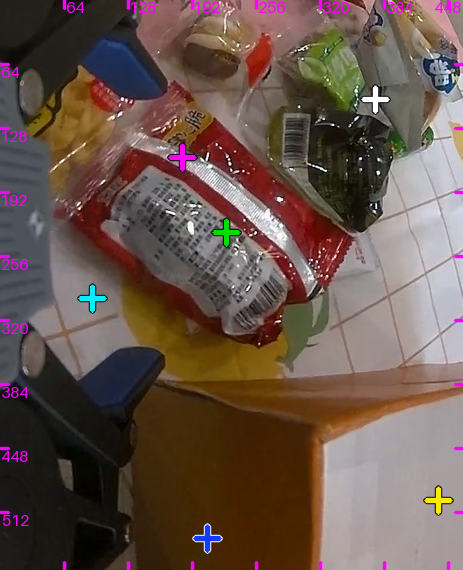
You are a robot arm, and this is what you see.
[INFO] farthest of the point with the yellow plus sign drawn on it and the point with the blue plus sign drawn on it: the point with the yellow plus sign drawn on it
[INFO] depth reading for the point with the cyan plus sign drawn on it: 0.181 metres
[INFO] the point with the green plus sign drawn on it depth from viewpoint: 0.179 metres
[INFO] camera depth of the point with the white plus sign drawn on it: 0.258 metres
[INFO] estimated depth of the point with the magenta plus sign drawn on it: 0.181 metres
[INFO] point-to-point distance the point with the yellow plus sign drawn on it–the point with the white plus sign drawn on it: 0.276 metres
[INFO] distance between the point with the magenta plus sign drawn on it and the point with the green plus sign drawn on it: 0.037 metres
